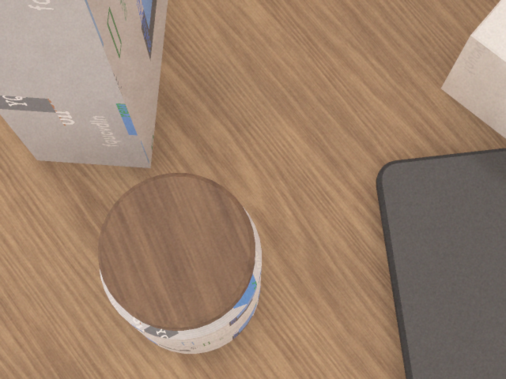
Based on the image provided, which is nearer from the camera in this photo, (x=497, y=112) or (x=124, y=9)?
(x=124, y=9)

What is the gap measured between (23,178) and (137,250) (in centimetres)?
12.7

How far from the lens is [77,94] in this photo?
0.343 meters

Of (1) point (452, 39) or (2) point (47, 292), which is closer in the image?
(2) point (47, 292)

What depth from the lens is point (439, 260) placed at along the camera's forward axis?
41.8 centimetres

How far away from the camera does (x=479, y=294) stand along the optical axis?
41.4 cm

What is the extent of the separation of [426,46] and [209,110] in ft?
0.365

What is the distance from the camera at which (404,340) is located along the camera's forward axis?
0.410 metres

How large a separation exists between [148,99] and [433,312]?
0.521 ft

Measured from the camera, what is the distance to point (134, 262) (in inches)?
13.00

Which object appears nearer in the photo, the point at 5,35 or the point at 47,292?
the point at 5,35

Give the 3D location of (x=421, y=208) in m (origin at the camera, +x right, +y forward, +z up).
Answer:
(0.077, 0.424, -0.009)

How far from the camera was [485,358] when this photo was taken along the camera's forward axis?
40.7cm

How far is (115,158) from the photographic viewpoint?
1.392ft

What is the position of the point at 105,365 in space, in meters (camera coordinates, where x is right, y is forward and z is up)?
(-0.066, 0.415, -0.079)

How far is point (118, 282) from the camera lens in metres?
0.328

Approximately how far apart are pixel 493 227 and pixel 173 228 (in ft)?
0.540
